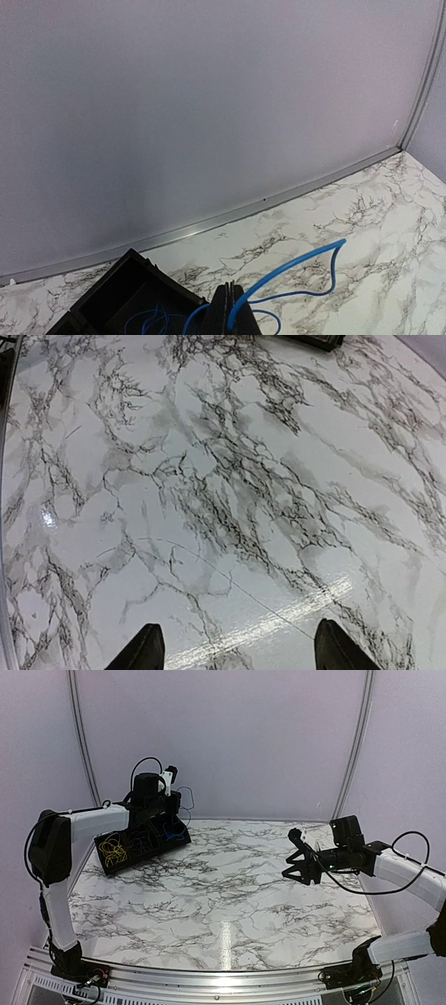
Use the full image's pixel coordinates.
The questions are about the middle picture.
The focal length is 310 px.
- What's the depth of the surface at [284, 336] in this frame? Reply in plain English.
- The camera sees the surface at [284, 336] at a depth of 456mm.
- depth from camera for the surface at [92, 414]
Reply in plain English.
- The surface at [92, 414] lies at roughly 391mm from the camera.
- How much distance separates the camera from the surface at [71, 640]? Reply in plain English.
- From where the picture was taken, the surface at [71, 640] is about 254mm away.
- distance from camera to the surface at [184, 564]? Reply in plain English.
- The photo places the surface at [184, 564] at a depth of 288mm.
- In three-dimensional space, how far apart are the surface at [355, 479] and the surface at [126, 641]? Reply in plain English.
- distance from the surface at [355, 479] to the surface at [126, 641] is roughly 288mm
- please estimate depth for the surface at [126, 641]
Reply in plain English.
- The z-distance from the camera to the surface at [126, 641] is 254mm.
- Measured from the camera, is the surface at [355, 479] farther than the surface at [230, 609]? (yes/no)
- yes
